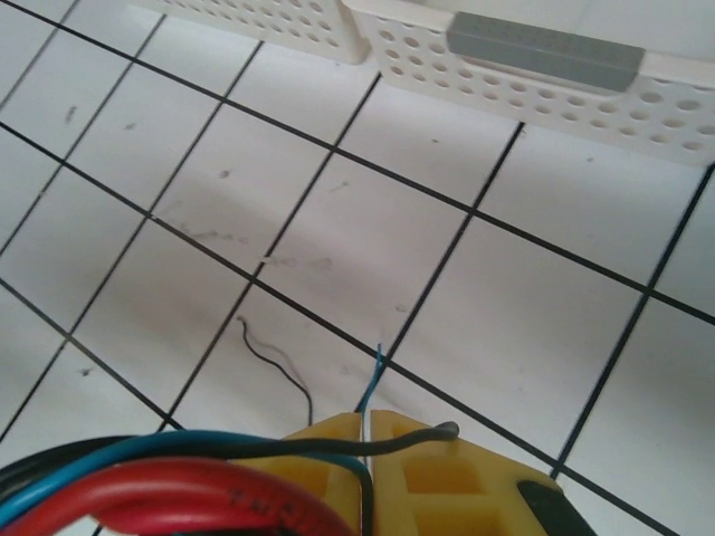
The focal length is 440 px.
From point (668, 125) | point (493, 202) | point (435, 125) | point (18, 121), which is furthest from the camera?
point (18, 121)

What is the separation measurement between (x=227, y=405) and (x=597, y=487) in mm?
202

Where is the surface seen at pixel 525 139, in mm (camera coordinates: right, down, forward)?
(100, -79, 260)

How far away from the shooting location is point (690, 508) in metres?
0.20

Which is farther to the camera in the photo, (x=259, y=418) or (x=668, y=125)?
(x=259, y=418)

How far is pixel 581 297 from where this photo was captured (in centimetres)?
23.2

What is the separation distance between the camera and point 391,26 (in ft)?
0.73

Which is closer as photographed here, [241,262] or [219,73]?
[241,262]

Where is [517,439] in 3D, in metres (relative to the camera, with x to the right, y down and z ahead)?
(0.081, 0.085, 0.223)

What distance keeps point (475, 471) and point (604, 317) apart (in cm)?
19.5

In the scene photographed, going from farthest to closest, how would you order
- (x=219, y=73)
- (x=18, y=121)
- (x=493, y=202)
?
(x=18, y=121) > (x=219, y=73) > (x=493, y=202)

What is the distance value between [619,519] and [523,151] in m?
0.20

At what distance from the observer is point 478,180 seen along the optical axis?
0.855 ft

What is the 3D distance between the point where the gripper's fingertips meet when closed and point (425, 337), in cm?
15.7

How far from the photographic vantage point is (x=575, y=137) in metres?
0.25

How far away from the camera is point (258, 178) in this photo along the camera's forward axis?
0.30 m

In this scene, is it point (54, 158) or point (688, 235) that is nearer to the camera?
point (688, 235)

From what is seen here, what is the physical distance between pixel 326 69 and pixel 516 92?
0.449ft

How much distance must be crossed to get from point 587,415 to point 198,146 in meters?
0.30

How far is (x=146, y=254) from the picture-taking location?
0.998ft

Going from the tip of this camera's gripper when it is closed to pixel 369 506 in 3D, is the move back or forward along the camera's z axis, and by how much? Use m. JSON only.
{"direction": "back", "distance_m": 0.029}

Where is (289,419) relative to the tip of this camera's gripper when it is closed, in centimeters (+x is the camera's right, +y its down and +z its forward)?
(-4.1, 5.0, 15.9)

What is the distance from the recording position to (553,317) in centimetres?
23.3

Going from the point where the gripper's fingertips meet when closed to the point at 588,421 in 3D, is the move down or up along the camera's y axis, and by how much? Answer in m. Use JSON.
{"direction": "down", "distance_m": 0.039}

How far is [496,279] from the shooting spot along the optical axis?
24.4 centimetres

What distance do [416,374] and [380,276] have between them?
0.197ft

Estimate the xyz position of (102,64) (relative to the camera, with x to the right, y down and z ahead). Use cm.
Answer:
(-21.1, -17.3, 36.2)
